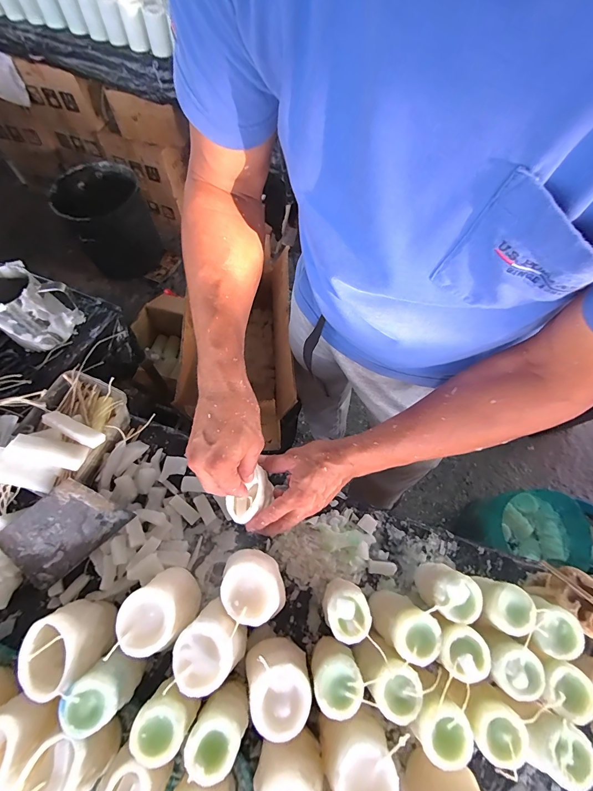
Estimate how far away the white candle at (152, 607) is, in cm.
39.5
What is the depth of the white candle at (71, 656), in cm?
38.1
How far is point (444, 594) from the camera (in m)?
0.399
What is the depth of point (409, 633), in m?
0.379
